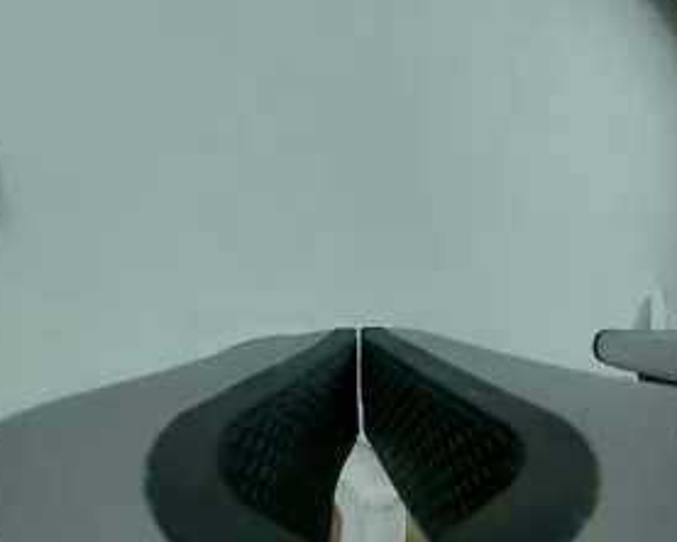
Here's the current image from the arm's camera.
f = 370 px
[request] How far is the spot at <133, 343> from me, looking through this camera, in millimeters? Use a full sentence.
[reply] The range from the camera to the spot at <133, 343> is 628 mm.
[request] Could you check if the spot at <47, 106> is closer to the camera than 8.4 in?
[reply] no
